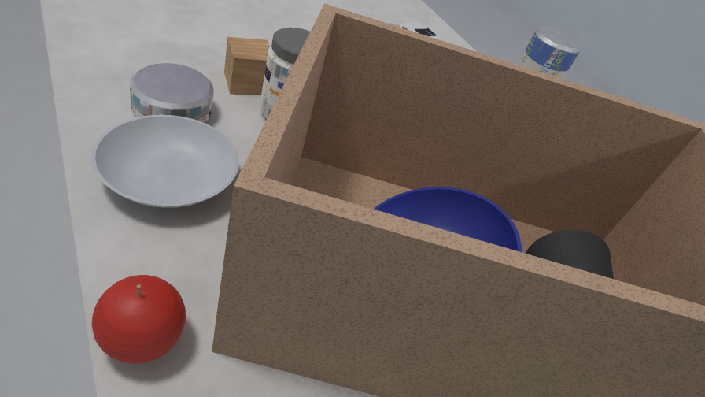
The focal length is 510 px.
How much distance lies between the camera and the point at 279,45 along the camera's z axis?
530 mm

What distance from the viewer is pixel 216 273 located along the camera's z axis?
425 mm

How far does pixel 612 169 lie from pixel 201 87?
0.44 metres

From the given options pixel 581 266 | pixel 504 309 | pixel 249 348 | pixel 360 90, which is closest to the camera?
pixel 504 309

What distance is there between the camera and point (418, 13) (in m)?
0.95

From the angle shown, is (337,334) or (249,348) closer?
(337,334)

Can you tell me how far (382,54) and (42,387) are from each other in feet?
3.31

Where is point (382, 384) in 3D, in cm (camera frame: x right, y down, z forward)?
(2.2, 13.7, 37.1)

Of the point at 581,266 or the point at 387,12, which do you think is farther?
the point at 387,12

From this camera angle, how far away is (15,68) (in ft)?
5.63

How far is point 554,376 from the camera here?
0.33 metres

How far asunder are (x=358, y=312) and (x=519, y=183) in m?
0.30

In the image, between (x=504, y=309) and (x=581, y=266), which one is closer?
(x=504, y=309)

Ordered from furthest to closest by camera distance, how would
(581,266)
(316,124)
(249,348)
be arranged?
(316,124), (581,266), (249,348)

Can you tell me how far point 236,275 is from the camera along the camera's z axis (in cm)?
31.1

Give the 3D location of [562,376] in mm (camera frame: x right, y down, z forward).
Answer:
(138, 117, 333)

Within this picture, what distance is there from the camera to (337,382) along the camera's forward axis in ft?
1.24

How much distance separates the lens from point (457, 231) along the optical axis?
465 millimetres

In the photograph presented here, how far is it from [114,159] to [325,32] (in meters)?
0.23

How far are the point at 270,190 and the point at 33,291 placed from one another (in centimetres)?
116.0

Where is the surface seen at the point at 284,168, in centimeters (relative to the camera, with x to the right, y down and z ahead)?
(-5.2, -2.3, 38.4)

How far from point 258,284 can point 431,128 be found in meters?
0.27

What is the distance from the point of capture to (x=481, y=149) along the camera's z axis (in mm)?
519
